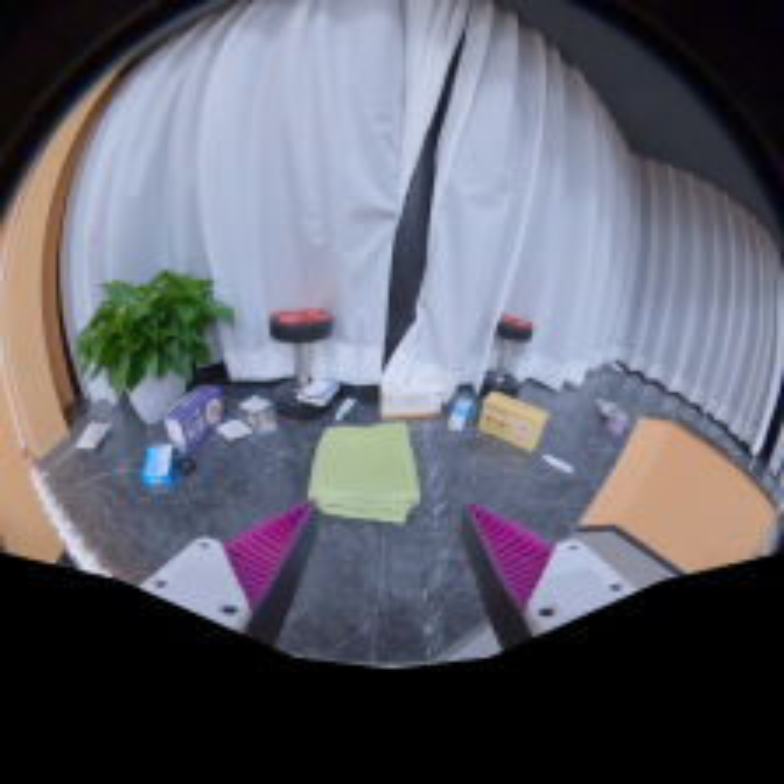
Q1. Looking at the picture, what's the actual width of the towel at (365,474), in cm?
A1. 19.2 centimetres

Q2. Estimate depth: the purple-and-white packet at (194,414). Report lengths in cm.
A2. 60.2 centimetres

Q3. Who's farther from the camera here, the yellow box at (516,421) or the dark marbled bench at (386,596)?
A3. the yellow box

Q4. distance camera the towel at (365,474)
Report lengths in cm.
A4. 55.8 centimetres

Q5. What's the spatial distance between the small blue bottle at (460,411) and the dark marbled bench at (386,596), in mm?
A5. 546 millimetres

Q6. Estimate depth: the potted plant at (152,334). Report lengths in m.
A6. 0.488 metres

